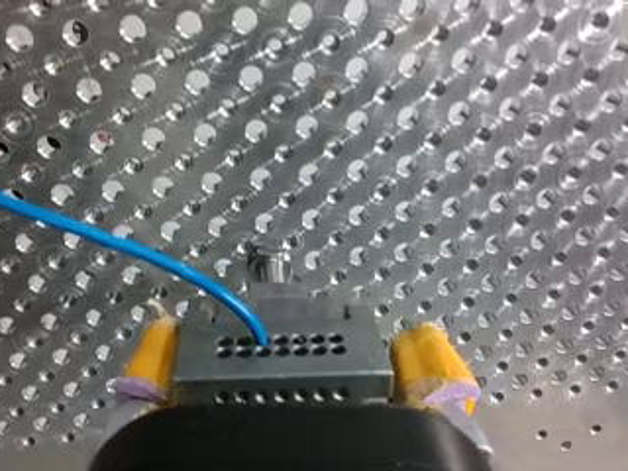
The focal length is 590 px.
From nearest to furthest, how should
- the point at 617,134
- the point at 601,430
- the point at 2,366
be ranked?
the point at 617,134 < the point at 2,366 < the point at 601,430

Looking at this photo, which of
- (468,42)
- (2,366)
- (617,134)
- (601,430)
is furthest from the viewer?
(601,430)

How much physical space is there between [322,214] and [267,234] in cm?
2.5

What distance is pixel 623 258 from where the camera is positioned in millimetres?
274

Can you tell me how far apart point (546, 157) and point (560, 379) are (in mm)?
123

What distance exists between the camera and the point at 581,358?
301 millimetres

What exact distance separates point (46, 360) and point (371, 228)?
16.2 centimetres

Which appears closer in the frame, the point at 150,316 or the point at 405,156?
the point at 405,156

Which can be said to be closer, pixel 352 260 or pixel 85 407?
pixel 352 260

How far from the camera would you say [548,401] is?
1.016 feet

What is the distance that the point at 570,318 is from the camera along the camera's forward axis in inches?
11.30

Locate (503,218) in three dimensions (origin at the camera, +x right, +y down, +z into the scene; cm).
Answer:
(8.1, -0.7, 25.9)

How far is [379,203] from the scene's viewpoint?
25.0 cm

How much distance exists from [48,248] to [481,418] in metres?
0.229

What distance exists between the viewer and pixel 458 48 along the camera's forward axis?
0.737 feet

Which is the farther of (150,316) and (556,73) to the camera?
(150,316)

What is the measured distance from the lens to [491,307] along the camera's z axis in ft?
0.915

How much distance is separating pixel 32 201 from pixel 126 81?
6.4 cm

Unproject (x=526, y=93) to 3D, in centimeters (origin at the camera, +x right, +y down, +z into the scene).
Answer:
(8.2, -5.5, 23.5)

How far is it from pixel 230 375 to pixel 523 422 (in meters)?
0.243

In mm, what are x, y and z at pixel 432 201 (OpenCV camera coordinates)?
(50, -14, 252)

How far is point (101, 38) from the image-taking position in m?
0.210

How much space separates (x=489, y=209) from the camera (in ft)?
0.840
